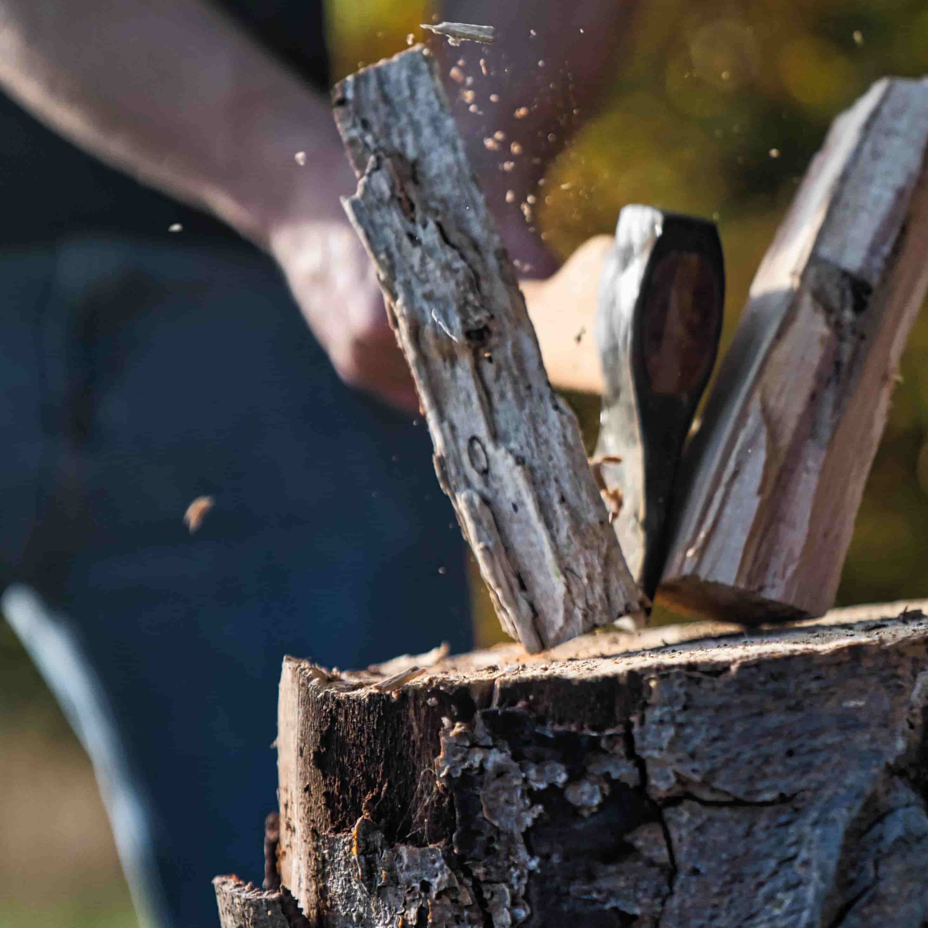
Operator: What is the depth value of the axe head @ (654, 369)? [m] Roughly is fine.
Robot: 0.81 m
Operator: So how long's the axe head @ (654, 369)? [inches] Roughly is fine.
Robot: 8 in
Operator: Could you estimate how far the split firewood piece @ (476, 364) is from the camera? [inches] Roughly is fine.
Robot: 30 in
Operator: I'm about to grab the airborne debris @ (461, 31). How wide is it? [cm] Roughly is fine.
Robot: 1 cm
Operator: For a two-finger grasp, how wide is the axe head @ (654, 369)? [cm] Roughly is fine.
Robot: 5 cm
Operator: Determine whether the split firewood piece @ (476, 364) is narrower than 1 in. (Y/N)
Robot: N
